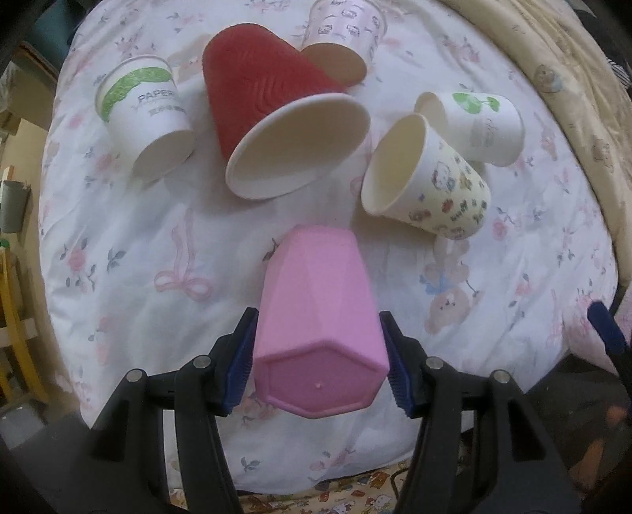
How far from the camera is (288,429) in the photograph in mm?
152

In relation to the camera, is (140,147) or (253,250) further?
(253,250)

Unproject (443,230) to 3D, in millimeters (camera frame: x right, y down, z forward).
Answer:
(80, -15, 140)

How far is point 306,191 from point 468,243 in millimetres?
139

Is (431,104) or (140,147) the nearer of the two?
(140,147)

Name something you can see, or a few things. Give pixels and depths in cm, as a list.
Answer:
- floral sheet (138, 245): 14.9 cm
- pink faceted cup (316, 316): 8.4 cm

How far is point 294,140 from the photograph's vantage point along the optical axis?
0.384 feet

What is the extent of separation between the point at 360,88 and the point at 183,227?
181mm

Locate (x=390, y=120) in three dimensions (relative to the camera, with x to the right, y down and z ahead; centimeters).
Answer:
(6.1, -11.2, 17.5)

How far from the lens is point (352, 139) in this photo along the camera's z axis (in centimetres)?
13.5

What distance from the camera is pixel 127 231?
14.7cm

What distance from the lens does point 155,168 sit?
0.438ft

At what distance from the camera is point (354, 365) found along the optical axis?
0.254ft

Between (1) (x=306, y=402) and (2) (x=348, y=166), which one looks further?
(2) (x=348, y=166)

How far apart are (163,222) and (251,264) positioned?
0.075 meters

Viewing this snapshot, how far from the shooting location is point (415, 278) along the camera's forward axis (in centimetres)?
17.1

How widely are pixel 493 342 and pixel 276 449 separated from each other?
20.9 cm

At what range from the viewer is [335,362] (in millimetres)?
77
